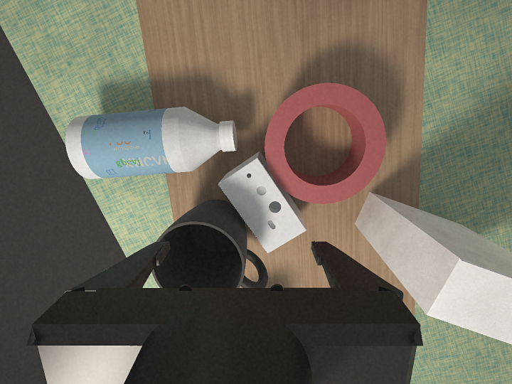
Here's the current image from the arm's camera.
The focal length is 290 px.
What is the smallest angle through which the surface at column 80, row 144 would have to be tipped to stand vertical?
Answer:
About 80 degrees
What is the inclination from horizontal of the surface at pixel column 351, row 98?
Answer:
About 0 degrees
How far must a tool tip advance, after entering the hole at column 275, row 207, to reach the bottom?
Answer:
About 1.2 centimeters
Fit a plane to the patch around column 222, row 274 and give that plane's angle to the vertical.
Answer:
About 5 degrees
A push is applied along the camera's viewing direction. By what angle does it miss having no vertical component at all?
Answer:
About 76 degrees
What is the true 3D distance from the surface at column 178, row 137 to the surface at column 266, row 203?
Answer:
About 10.2 centimeters
